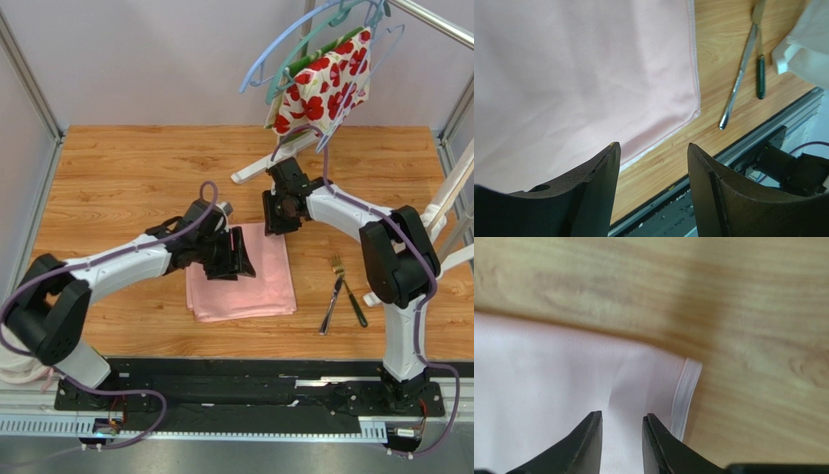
the cloth at (505, 379) offset from gripper (L/R): 6.9 centimetres left
the cloth at (505, 379) approach depth from the gripper tips: 3.2 centimetres
